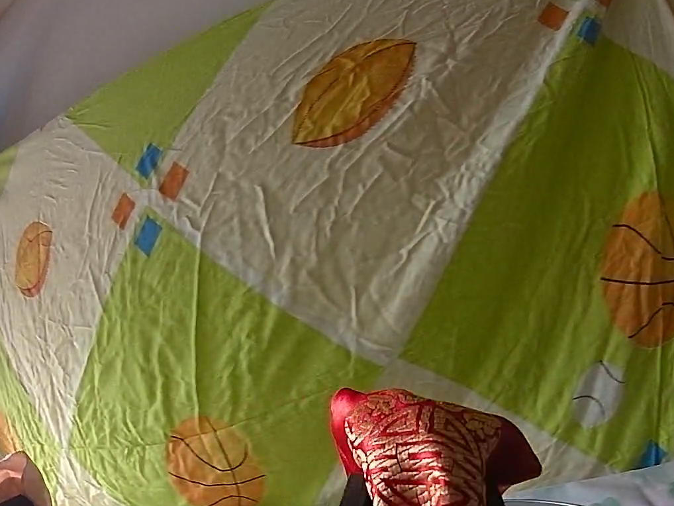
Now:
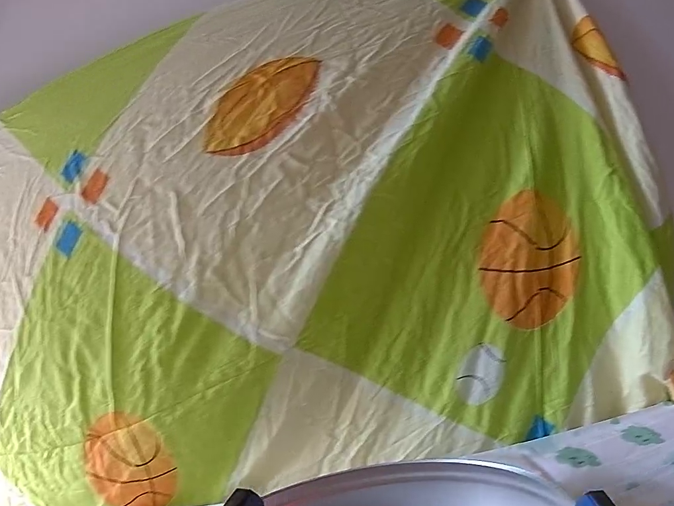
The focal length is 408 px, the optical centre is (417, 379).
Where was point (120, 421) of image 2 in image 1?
[206, 426]
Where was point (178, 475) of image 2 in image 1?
[266, 482]
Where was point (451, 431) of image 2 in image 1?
[561, 454]
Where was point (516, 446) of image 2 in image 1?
[628, 474]
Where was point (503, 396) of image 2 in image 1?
[619, 419]
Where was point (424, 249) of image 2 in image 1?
[542, 254]
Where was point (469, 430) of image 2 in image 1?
[580, 454]
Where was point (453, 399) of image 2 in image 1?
[567, 420]
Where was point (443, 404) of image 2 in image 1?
[557, 425]
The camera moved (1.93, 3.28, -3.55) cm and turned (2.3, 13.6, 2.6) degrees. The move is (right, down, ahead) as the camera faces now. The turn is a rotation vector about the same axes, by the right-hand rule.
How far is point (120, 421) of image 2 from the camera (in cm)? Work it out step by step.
Same point in image 1: (206, 426)
Lens distortion: too large to triangulate
Estimated depth ≈ 39.5 cm
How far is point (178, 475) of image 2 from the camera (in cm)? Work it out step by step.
Same point in image 1: (266, 482)
Lens distortion: too large to triangulate
Estimated depth ≈ 43.6 cm
